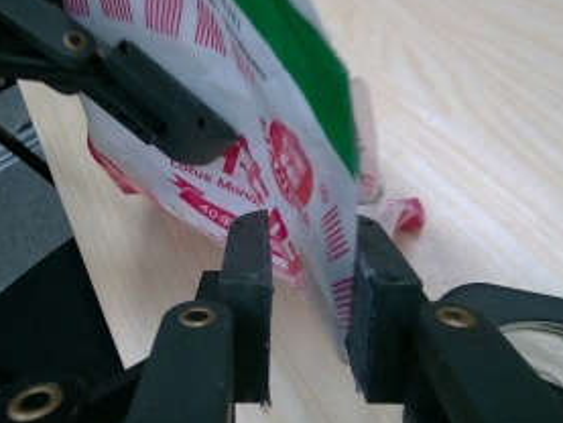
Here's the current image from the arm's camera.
Query: Distance between the spot at 559,45 and the spot at 287,306 please
Options: 4.0 inches | 2.6 inches | 6.1 inches | 9.4 inches
Result: 9.4 inches
Query: How far from the camera would you say the spot at 39,344 is?
Options: 12.9 inches | 7.6 inches
Result: 12.9 inches
Query: Tell me the distance between the spot at 383,283 and the spot at 82,354.
Options: 23.8 inches | 12.2 inches
Result: 12.2 inches
